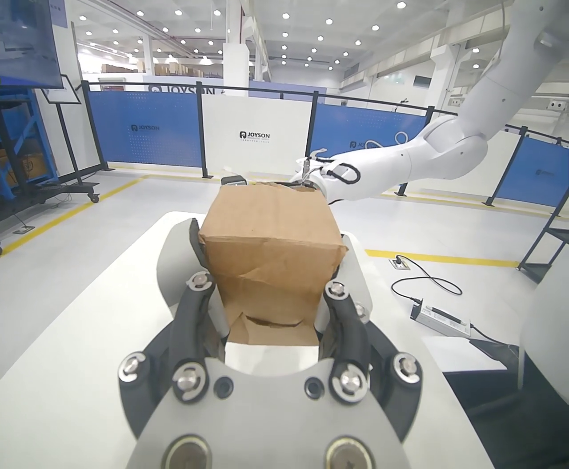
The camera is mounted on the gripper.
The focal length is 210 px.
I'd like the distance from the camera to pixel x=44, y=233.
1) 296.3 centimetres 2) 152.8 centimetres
2

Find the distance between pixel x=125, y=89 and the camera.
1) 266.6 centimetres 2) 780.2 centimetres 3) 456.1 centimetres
1

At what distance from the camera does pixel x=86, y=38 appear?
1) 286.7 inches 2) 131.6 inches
2

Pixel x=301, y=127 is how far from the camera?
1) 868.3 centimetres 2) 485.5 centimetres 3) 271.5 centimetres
3

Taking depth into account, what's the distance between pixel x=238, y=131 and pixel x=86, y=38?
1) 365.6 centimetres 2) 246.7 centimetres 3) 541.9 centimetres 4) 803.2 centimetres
1

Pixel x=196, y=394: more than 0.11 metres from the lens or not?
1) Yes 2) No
2

